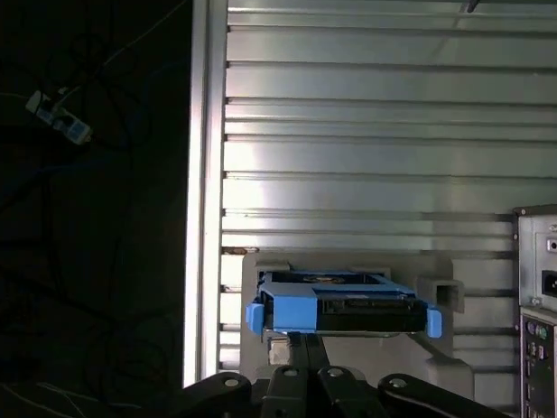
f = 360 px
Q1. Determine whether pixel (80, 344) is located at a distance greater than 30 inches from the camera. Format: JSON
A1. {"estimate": true}

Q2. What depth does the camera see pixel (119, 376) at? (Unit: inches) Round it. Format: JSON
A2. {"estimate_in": 47}

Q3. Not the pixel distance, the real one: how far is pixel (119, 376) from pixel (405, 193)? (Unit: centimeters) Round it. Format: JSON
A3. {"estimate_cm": 120}

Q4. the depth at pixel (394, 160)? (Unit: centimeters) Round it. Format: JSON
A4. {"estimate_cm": 38}

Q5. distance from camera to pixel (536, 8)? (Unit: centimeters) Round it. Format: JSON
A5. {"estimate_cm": 39}

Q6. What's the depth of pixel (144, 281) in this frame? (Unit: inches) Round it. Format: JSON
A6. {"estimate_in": 47}

